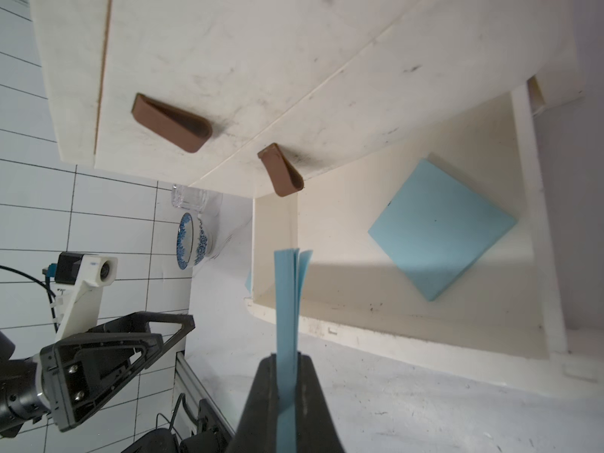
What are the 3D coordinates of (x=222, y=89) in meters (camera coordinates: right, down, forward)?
(-0.036, -0.058, 0.113)

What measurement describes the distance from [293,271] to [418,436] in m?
0.221

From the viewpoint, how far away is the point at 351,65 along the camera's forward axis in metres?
0.103

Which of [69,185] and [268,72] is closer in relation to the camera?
[268,72]

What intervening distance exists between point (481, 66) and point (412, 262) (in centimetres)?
13.9

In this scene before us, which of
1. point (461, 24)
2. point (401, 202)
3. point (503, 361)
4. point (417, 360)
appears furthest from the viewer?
point (401, 202)

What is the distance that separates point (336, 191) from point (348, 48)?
196 millimetres

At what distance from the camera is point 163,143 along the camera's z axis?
0.158 meters

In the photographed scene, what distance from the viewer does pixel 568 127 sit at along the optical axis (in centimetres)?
16.7

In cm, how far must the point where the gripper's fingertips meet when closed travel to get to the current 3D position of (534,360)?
10.5

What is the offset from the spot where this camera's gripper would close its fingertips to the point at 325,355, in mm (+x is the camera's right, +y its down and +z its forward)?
(32, 89, 201)

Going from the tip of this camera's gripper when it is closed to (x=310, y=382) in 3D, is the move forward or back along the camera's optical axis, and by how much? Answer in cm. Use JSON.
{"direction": "back", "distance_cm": 1.7}

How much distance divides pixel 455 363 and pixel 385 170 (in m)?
0.160

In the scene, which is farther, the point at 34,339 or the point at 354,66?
the point at 34,339

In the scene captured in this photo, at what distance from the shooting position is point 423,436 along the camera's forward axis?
21.2 cm

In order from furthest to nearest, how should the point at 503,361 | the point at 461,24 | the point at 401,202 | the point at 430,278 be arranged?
1. the point at 401,202
2. the point at 430,278
3. the point at 503,361
4. the point at 461,24

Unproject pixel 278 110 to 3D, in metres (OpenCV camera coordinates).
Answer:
(-0.013, -0.055, 0.128)

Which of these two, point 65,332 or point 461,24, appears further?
point 65,332

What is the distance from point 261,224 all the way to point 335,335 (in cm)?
14.8

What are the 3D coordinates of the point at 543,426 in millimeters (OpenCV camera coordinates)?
(146, 113, 164)

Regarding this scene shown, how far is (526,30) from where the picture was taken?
9.7cm

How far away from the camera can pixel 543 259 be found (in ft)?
0.367

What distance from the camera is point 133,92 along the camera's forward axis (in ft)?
0.367

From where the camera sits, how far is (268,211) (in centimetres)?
30.1

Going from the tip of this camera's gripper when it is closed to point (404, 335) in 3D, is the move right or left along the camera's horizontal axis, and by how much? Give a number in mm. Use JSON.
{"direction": "right", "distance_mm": 67}

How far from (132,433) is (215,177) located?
2.475 feet

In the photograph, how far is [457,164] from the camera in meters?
0.202
